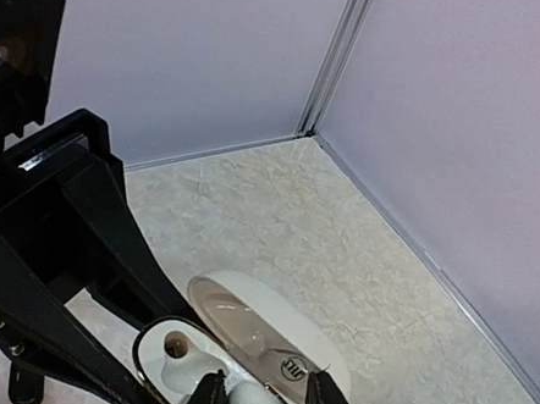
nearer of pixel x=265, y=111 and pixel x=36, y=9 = pixel x=36, y=9
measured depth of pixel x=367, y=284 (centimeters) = 61.9
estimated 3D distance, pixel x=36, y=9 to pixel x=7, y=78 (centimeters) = 1.9
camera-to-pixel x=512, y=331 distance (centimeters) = 59.7
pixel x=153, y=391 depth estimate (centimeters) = 10.1
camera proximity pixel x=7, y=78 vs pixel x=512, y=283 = pixel x=7, y=78
